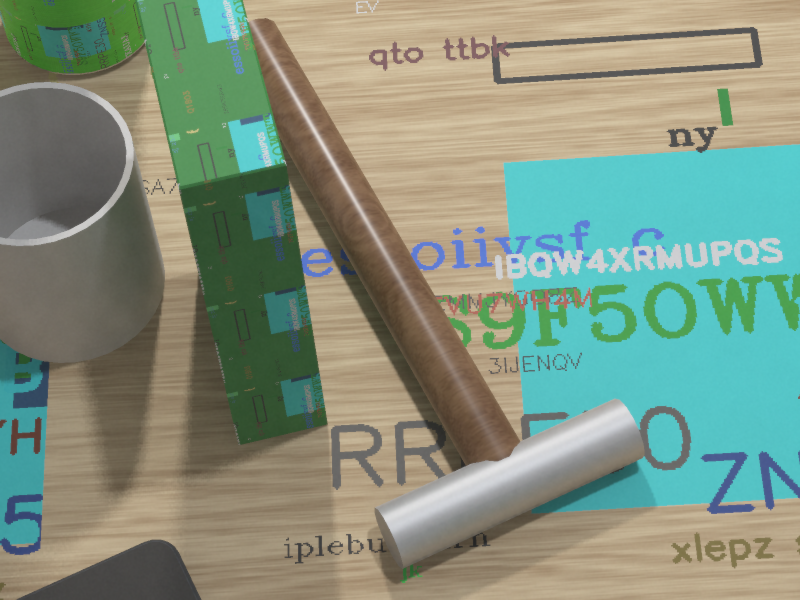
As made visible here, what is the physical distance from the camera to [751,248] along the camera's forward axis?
38.59 inches

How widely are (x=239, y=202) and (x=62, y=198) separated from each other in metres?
0.22

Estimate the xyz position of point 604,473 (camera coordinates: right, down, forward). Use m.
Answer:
(0.084, 0.071, 0.912)

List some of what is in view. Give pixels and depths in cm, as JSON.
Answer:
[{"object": "box", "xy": [236, 211], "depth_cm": 79.9}]

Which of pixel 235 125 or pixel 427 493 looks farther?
pixel 427 493

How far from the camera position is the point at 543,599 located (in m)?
0.90

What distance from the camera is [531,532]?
35.93 inches

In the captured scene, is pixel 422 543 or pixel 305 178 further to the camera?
pixel 305 178

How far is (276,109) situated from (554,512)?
0.750ft

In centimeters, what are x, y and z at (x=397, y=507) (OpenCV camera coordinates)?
(-0.1, 8.3, 89.3)

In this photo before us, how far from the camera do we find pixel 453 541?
897 mm

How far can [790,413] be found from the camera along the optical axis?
936mm

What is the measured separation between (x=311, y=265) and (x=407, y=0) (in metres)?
0.15

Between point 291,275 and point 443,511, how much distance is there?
0.12 meters

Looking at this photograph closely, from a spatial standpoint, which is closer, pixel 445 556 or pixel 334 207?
pixel 445 556

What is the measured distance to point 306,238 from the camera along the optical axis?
3.264 ft

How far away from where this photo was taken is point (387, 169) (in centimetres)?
101.3

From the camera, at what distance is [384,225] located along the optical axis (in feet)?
3.17
